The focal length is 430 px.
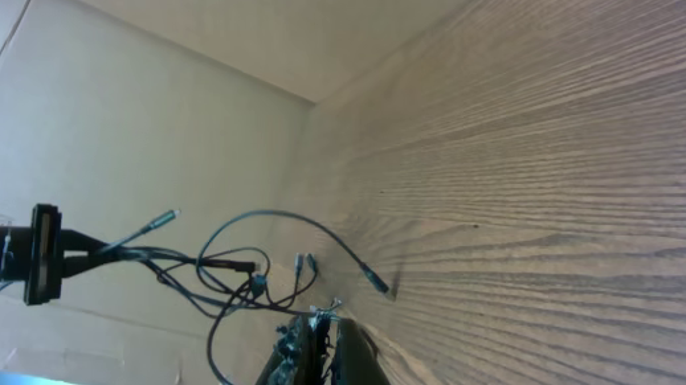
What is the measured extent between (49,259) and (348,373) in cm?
46.5

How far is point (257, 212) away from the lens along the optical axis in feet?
3.42

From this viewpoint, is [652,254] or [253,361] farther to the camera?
[253,361]

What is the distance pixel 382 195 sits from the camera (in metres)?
0.53

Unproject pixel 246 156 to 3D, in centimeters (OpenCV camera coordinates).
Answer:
(-23.7, -8.9, 105.5)

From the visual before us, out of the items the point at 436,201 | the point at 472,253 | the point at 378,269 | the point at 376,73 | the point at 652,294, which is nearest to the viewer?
the point at 652,294

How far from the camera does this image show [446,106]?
45.2 centimetres

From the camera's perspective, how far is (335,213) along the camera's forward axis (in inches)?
26.34

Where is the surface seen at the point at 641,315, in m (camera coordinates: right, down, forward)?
(0.147, 0.061, 0.216)

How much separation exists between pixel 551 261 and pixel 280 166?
865mm

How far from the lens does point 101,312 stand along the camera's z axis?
0.92 meters

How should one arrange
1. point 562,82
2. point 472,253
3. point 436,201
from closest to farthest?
1. point 562,82
2. point 472,253
3. point 436,201

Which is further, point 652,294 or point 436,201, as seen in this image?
point 436,201

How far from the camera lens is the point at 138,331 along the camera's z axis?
0.94 m

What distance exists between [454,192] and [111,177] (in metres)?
0.84

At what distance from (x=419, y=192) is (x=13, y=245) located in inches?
16.04

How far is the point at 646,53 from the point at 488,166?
136mm

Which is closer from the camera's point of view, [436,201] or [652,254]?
[652,254]

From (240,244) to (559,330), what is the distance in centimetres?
86.9

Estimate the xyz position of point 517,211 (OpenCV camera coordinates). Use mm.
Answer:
(126, 13, 315)

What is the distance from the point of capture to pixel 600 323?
0.23 m

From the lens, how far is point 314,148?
0.92 meters

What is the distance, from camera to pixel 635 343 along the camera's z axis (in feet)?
0.70
